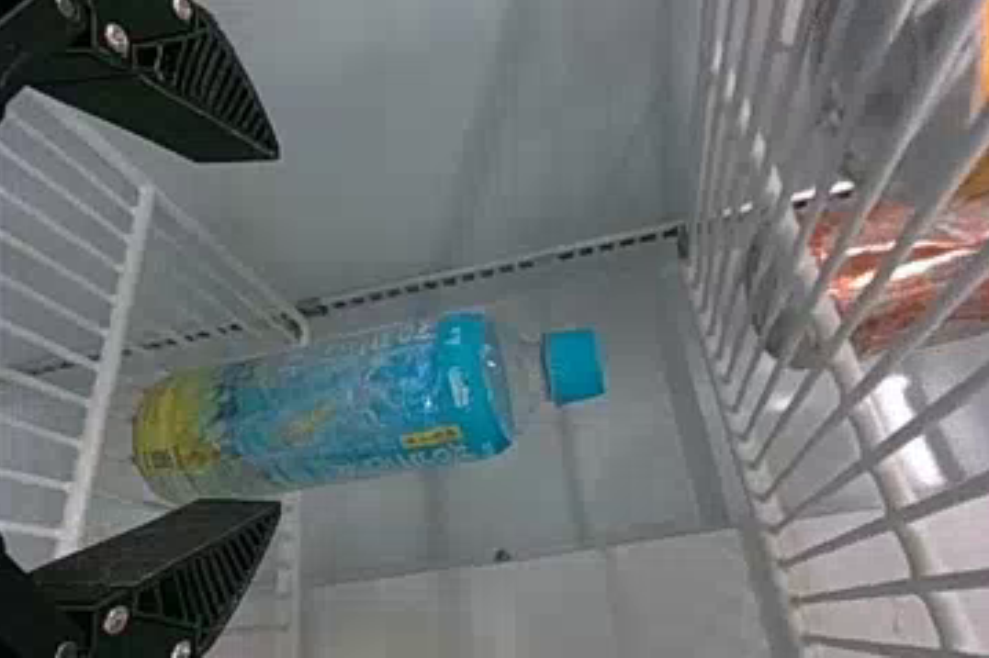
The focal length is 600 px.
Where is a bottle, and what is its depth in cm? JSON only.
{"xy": [414, 395], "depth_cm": 23.5}
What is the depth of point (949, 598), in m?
0.154
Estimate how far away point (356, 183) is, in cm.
33.3
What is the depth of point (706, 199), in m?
0.305
